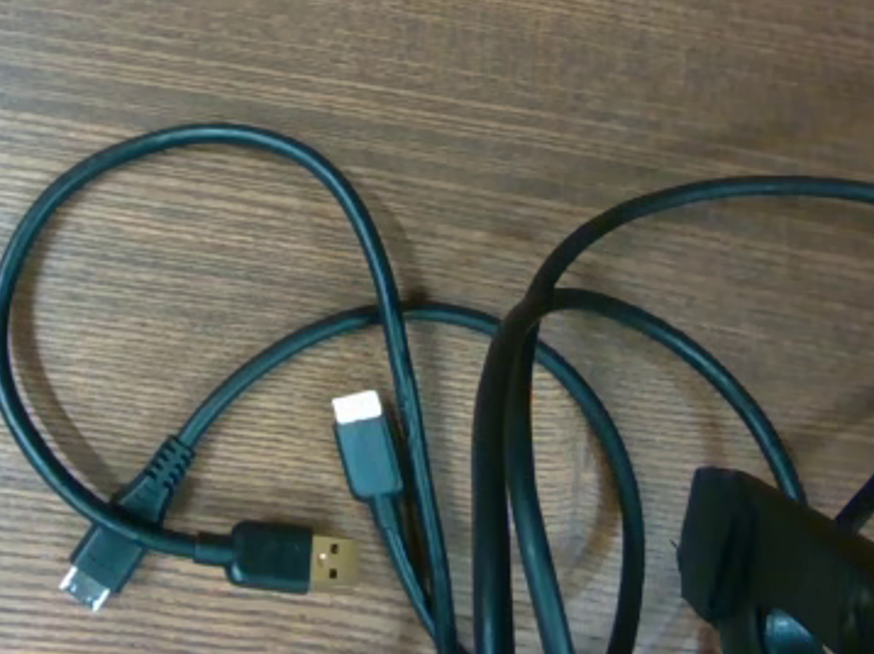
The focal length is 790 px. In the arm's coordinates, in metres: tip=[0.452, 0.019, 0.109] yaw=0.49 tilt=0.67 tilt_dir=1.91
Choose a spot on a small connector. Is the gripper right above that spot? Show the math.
Small connector: at (364, 438)
Spot straight below the gripper: (269, 448)
Error right in the picture: about 0.024 m
Error up in the picture: about 0.003 m
Picture right, in the arm's axes = (cos(yaw), sin(yaw)) = (cos(0.49), sin(0.49)) = (0.882, 0.471)
Picture up, in the arm's axes = (-sin(yaw), cos(yaw)) = (-0.471, 0.882)
Move = error right * picture right + error up * picture up = 0.024 * (0.882, 0.471) + 0.003 * (-0.471, 0.882) = (0.020, 0.014) m
Goal = tip + move = (0.452, 0.019) + (0.020, 0.014) = (0.472, 0.033) m
Distance to move = sqrt(0.020^2 + 0.014^2) = 0.024 m
Lined up (within 0.02 m)? 0.024 >= 0.02, so no
